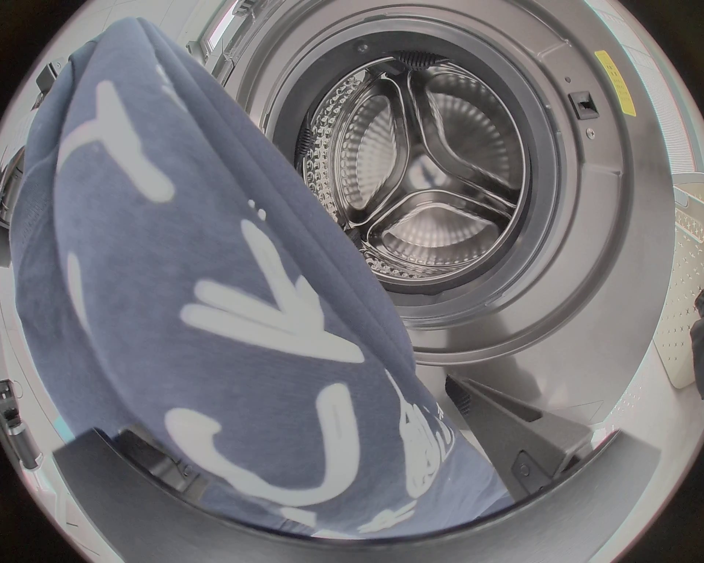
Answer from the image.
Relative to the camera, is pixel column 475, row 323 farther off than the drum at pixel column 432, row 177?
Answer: No
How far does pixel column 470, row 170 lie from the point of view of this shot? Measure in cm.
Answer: I'd say 31.6 centimeters.
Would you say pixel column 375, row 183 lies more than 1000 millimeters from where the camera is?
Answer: No
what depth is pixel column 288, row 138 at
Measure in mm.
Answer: Its depth is about 206 millimeters.
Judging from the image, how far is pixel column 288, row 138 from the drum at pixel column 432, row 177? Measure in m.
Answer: About 0.301 meters apart.
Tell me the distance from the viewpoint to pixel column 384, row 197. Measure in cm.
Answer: Pixel column 384, row 197 sits about 45.2 centimeters away.
